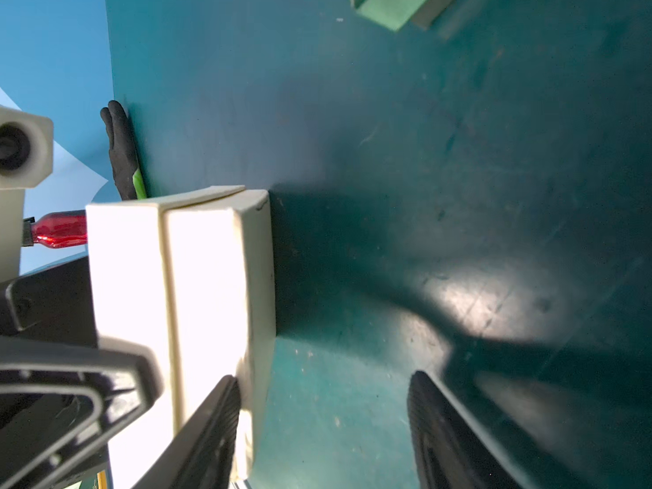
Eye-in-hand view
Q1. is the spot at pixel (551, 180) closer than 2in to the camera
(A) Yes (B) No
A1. B

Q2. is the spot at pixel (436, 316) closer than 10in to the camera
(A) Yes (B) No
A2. A

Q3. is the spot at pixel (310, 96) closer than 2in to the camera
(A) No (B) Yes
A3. A

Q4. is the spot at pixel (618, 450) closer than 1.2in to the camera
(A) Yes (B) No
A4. B

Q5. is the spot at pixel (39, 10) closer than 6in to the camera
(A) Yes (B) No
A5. B

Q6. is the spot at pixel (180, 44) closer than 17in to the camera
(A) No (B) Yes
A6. B

